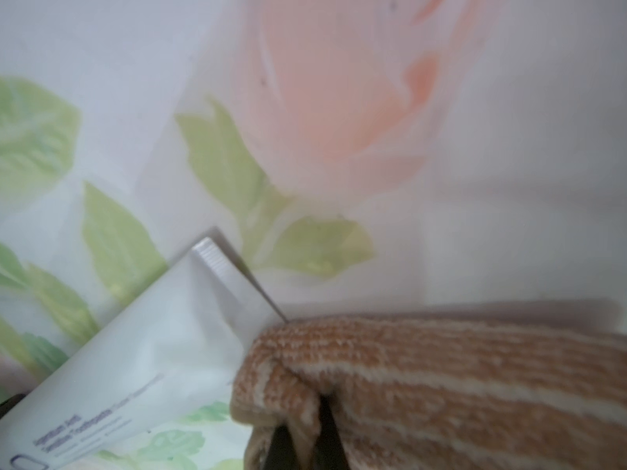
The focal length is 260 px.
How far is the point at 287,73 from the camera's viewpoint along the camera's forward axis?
5.2 cm

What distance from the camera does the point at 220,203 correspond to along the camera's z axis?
0.218 ft

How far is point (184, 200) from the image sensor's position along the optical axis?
0.067 metres

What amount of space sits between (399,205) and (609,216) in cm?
4.3

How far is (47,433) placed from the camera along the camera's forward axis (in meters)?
0.093

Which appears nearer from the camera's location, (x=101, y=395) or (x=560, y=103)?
(x=560, y=103)

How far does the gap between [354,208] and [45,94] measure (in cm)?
7.5

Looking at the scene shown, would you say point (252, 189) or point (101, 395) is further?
point (101, 395)

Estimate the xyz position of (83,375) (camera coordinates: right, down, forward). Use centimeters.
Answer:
(-8.0, 4.5, 8.8)

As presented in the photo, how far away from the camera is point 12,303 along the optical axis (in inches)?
3.81

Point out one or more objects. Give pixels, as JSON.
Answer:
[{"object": "brown cloth", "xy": [464, 387]}]

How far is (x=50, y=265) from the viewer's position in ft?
0.278

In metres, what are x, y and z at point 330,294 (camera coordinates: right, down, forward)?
(0.005, 0.016, 0.076)

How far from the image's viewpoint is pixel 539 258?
64mm

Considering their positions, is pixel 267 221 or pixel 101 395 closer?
pixel 267 221

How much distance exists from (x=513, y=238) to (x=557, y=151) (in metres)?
0.018

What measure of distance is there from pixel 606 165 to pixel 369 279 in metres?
0.052

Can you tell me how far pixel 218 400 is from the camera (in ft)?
0.345
